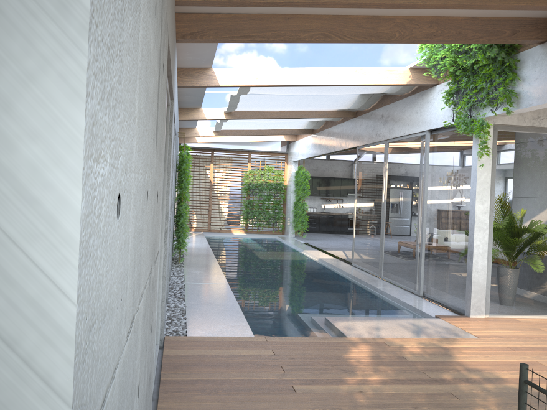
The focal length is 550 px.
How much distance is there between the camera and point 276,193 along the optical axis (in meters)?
20.6

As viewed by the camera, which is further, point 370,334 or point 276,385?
point 370,334

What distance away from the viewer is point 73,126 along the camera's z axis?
0.59 m

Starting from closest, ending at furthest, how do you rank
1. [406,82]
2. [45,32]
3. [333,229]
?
[45,32] < [406,82] < [333,229]

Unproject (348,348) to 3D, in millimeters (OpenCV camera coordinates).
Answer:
(773, 1489, 5785)

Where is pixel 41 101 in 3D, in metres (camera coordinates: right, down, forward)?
(-0.25, -0.11, 0.59)

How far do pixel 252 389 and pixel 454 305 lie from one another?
4.73 metres

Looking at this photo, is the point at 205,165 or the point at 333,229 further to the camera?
the point at 333,229

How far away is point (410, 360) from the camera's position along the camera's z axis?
5.49 metres

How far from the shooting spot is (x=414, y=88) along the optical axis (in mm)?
9722

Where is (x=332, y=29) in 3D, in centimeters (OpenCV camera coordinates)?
(62, -185, 581)

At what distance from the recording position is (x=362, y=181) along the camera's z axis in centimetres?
1229

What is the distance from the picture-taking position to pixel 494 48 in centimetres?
665

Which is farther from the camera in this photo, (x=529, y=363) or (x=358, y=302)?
(x=358, y=302)

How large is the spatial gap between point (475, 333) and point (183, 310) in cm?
363

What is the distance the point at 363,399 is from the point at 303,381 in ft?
1.89

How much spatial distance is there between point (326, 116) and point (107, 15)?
12337 mm

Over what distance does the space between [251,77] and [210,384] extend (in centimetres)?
508

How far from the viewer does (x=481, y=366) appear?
214 inches

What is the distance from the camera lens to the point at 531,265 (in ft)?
25.6

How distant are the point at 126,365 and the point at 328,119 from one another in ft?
43.4

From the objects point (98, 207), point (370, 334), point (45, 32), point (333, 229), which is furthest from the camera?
point (333, 229)

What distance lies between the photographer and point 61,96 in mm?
591
